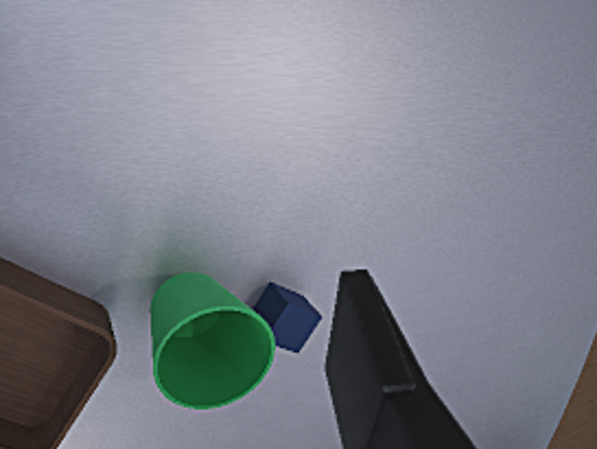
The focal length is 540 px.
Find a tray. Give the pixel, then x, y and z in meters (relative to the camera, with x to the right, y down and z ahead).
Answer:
(31,351), at (-0.209, 0.105, 0.385)

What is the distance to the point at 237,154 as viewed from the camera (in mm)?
404

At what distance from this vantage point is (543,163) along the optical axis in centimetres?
56.8

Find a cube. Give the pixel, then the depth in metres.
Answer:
(287, 316), 0.433 metres

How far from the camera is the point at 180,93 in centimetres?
36.7

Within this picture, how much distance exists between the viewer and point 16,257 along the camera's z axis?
356 millimetres

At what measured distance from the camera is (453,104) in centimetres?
47.9

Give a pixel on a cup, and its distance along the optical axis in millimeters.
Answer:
(206,344), 435 millimeters

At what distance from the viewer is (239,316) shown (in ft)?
1.378

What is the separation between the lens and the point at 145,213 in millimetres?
389

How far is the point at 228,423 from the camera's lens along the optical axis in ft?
1.657
